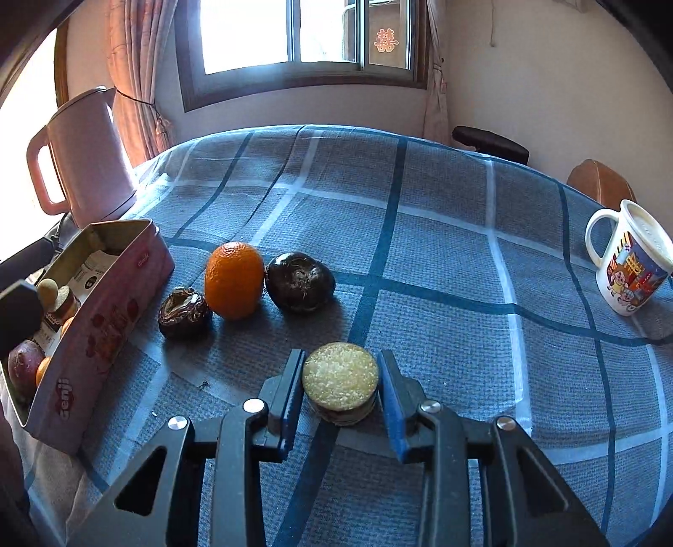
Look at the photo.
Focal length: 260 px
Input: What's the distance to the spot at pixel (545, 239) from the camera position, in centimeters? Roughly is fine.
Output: 21 cm
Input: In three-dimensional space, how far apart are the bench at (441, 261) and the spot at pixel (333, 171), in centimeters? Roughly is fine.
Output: 15 cm
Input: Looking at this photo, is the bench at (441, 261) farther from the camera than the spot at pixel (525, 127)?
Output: no
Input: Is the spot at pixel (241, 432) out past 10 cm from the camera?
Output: no
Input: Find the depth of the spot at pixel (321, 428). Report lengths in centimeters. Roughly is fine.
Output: 11 cm
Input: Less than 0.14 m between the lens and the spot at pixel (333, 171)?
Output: no
